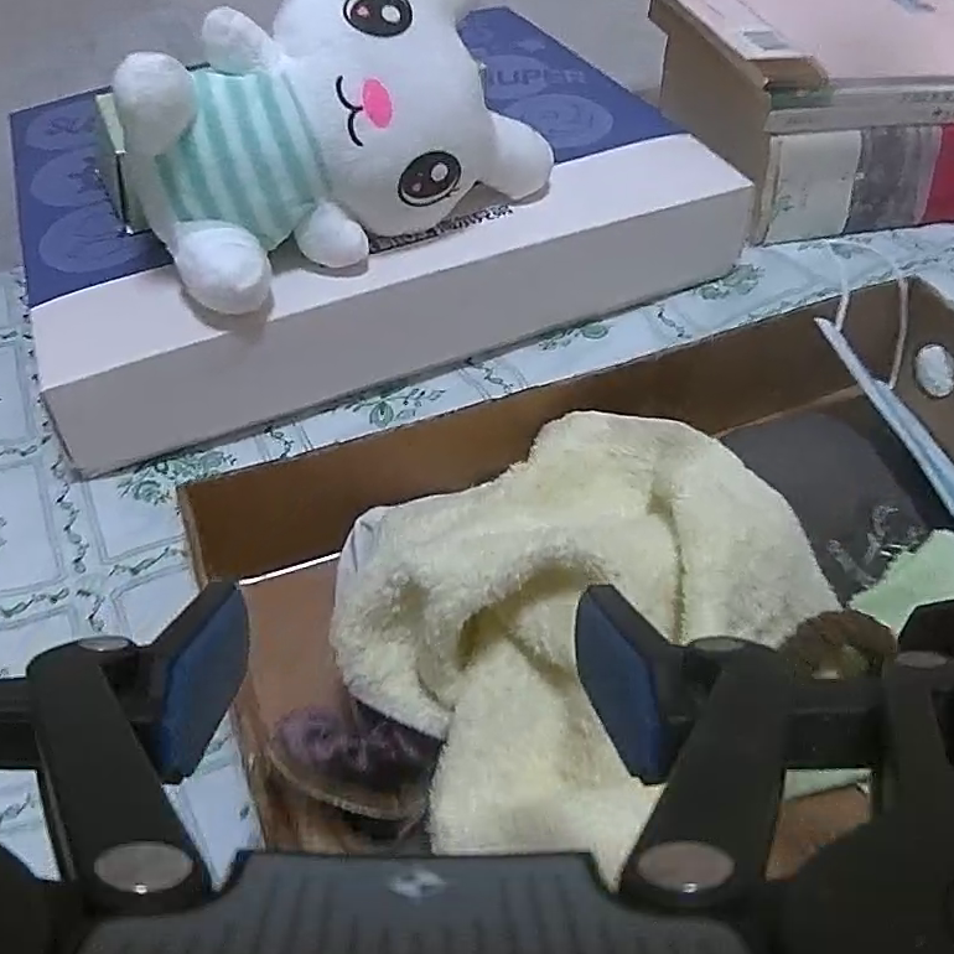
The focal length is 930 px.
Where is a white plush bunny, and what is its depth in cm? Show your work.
Position in the image: (332, 133)
Edges: (138, 200), (473, 60)
Span in the image = sqrt((473 - 138)^2 + (200 - 60)^2) = 363 px
True span ≈ 15.4 cm
Depth = focal length * true span / span in the image = 930 * 15.4 / 363 = 39.5 cm
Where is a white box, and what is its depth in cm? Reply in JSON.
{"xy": [642, 211], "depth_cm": 42.6}
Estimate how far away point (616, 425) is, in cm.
32.7
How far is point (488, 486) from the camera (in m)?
0.322
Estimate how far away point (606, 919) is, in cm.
5.5
